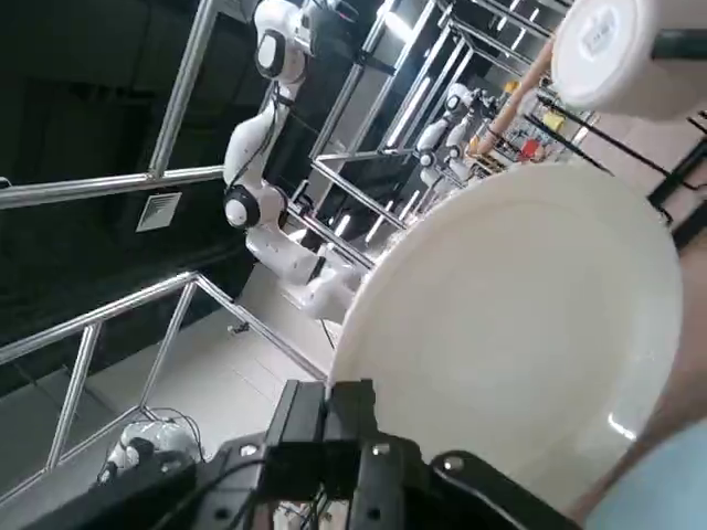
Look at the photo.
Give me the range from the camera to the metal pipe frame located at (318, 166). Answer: Around 2.552 metres.
